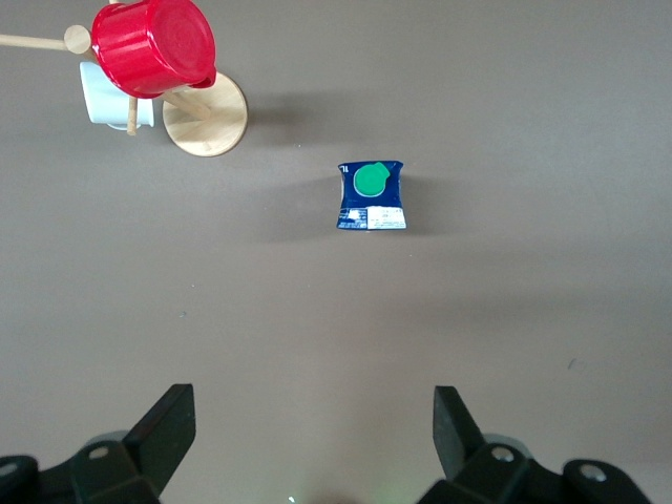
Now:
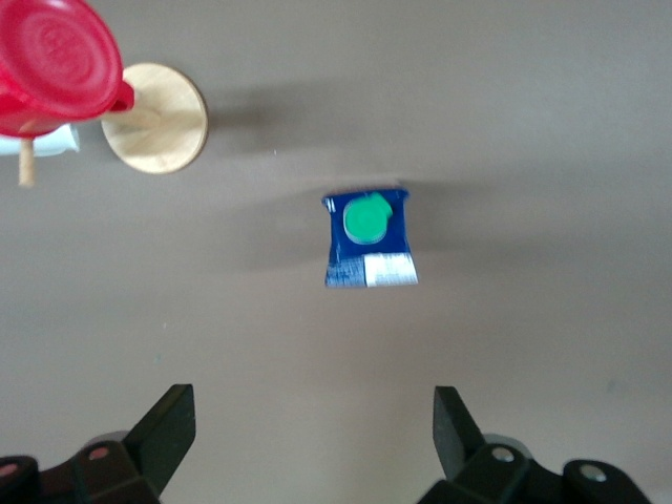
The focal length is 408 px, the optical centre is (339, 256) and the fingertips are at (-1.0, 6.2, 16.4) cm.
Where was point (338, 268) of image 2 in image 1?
[347, 215]
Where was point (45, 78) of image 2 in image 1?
[171, 51]
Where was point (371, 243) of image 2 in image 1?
[373, 195]
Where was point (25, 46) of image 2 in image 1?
[165, 31]
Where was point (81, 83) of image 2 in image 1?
[190, 59]
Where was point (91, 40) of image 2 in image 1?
[201, 34]
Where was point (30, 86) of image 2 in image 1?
[162, 54]
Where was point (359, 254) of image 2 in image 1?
[364, 206]
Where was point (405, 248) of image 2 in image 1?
[399, 204]
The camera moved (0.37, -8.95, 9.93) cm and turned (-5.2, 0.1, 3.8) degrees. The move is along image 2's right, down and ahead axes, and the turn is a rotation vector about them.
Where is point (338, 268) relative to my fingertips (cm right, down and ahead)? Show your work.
Match in image 1: (347, 215)
Lens distortion: small
With the camera's turn undone = (347, 215) rotated by (5.2, -0.1, -3.8) degrees = (342, 177)
Disparity in y = 177 - 268 = -91 px
Pixels from centre = 177 - 256 = -79 px
Depth = (focal length * move down - pixels from centre * move ahead) / disparity = (408 * (-8.95) - (-79) * 9.93) / (-91) = (-3651.6 - (-784.47)) / (-91) = -2867.13 / (-91) = 31.5 cm
Right of the camera = (x - centre x) * depth / focal length = (338 - 339) * 31.5 / 408 = -0.1 cm
Down from the camera = (y - centre y) * depth / focal length = (268 - 256) * 31.5 / 408 = 0.9 cm
From the fingertips = (right, down, depth) - fingertips = (-0.1, 0.9, 31.5) - (-1.0, 6.2, 16.4) = (0.9, -5.3, 15.1) cm
Between the fingers? no
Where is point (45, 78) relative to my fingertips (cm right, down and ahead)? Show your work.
Match in image 1: (171, 51)
Lens distortion: small
With the camera's turn undone = (171, 51) rotated by (5.2, -0.1, -3.8) degrees = (146, 15)
Disparity in x = 146 - 45 = 101 px
Pixels from centre = 146 - 339 = -193 px
Depth = (focal length * move right - pixels from centre * move ahead) / disparity = (408 * 0.37 - (-193) * 9.93) / 101 = (150.96 - (-1916.49)) / 101 = 2067.45 / 101 = 20.5 cm
Right of the camera ≈ -14.9 cm
Down from the camera ≈ -9.1 cm
From the fingertips = (right, down, depth) - fingertips = (-14.9, -9.1, 20.5) - (-1.0, 6.2, 16.4) = (-13.9, -15.3, 4.1) cm
Between the fingers? no
